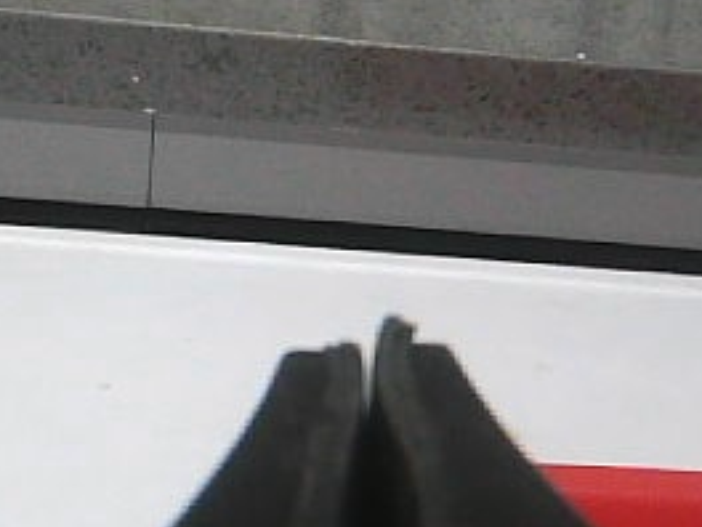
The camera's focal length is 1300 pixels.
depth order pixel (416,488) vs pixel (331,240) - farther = pixel (331,240)
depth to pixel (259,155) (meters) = 0.564
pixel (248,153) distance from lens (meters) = 0.563
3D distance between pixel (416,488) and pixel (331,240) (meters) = 0.497
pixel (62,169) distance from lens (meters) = 0.565
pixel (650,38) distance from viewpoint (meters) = 0.574
